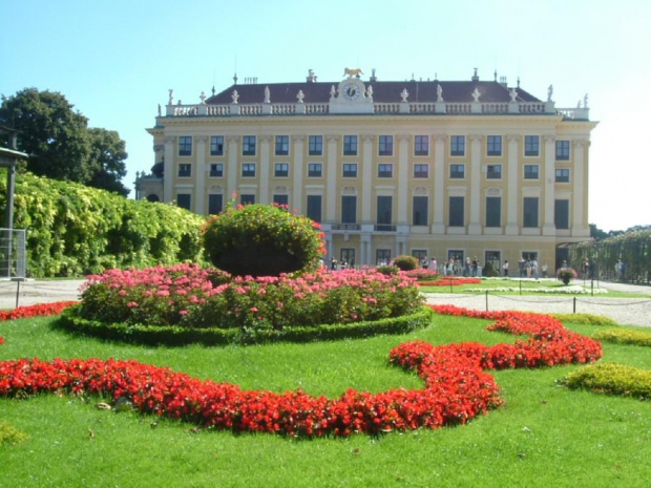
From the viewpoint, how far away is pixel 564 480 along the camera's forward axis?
5359mm

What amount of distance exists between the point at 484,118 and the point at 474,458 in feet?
174

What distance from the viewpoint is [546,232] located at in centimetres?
5547

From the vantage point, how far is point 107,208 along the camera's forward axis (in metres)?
30.2

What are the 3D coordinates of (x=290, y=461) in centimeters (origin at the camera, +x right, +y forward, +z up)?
(-31, 570, -191)

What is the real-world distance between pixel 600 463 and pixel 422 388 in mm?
2617

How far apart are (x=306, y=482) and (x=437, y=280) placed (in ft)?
105

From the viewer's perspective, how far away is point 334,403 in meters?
6.81

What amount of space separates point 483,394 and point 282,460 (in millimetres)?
2898

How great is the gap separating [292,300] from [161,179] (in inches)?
2090

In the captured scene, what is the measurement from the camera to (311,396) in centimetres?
740

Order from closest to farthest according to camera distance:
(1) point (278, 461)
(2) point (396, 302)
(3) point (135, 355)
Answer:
(1) point (278, 461)
(3) point (135, 355)
(2) point (396, 302)

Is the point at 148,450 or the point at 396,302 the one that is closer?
the point at 148,450

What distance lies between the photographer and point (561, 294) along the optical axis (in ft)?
91.4

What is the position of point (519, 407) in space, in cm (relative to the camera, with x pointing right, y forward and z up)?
(230, 772, -195)

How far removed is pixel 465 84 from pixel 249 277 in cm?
5306

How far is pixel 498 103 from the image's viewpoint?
57031 millimetres

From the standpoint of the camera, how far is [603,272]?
153 ft

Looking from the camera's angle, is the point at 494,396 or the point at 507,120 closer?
the point at 494,396

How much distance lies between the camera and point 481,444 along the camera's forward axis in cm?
618

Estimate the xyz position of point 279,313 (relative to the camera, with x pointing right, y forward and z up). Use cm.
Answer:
(-84, 1192, -127)

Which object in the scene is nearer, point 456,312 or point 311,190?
point 456,312

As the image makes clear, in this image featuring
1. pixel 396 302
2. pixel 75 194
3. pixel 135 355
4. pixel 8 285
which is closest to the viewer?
pixel 135 355
